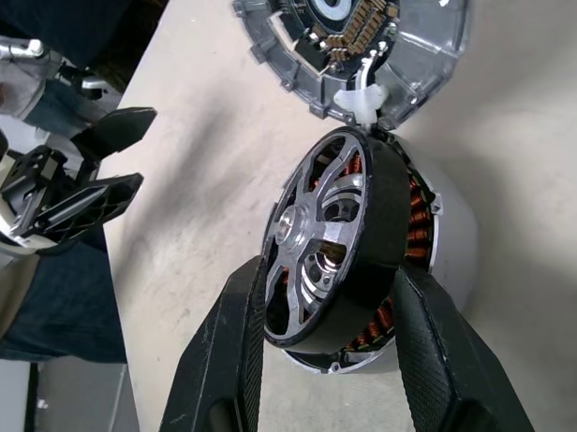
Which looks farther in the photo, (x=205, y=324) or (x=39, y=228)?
(x=39, y=228)

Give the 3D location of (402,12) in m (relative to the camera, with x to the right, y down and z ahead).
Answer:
(0.032, -0.056, 0.101)

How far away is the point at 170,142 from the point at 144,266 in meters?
0.135

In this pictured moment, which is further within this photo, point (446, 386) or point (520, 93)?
point (520, 93)

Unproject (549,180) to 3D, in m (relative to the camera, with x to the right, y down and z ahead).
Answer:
(0.079, -0.011, 0.111)

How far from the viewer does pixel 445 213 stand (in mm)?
106

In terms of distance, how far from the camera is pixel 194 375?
0.063 m

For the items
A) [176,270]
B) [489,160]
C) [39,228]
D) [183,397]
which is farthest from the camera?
[176,270]

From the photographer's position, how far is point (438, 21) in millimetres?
96

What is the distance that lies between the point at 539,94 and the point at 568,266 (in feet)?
0.192

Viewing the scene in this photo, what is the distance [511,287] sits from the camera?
108mm

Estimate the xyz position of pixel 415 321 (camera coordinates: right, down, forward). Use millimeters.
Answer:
(27, 22, 79)

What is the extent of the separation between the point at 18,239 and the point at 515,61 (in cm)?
28.1

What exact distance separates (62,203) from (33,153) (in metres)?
0.063

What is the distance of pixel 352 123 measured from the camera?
0.130m

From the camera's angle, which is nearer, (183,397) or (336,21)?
(183,397)

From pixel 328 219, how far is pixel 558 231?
0.066m

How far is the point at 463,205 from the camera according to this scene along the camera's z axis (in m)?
0.117

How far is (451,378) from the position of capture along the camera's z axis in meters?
0.064

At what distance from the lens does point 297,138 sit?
0.748ft

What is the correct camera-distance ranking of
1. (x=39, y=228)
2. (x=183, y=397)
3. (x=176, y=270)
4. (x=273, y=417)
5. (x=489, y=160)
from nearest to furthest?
(x=183, y=397) < (x=489, y=160) < (x=273, y=417) < (x=39, y=228) < (x=176, y=270)

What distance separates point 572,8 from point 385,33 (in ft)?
0.226

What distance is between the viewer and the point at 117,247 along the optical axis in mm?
414
